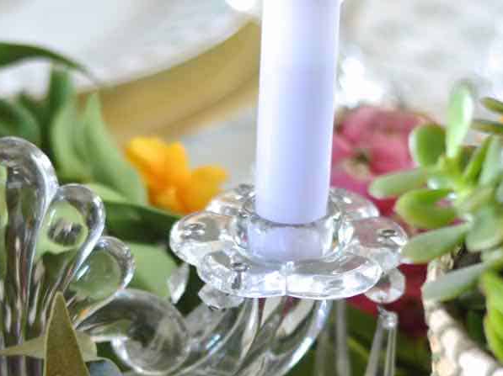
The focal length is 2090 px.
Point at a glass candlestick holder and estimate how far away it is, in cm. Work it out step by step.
Location: (288, 249)
Edges: (170, 241), (399, 251)
Size in pixels = √((399 - 170)² + (251 - 241)²) = 229 px
Physical size ≈ 8.4 cm
Depth = focal length × physical size / size in pixels = 2090 × 8.4 / 229 = 76.7 cm
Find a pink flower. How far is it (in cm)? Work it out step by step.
Location: (358, 170)
Edges: (365, 106), (407, 332)
Size in pixels = √((407 - 365)² + (332 - 106)²) = 230 px
Physical size ≈ 10.8 cm
Depth = focal length × physical size / size in pixels = 2090 × 10.8 / 230 = 98.1 cm
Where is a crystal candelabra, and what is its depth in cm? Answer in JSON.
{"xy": [71, 256], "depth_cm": 78.7}
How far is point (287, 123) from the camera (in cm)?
75.0
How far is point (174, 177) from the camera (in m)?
0.997
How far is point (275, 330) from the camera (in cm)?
82.7
